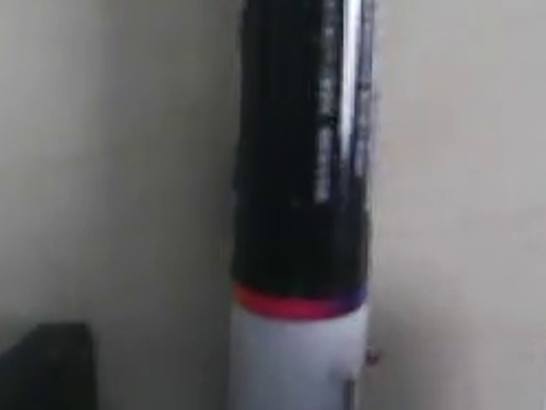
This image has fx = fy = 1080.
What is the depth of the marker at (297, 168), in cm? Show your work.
True size ≈ 1.4 cm
Edges: (237, 167), (371, 171)
Apparent size = √((371 − 237)² + (171 − 167)²) = 134 px
Distance from the camera = focal length × true size ÷ apparent size = 1080 × 1.4 ÷ 134 = 11.3 cm
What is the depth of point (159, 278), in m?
0.122
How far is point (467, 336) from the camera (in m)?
0.129
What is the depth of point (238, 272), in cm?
11.0
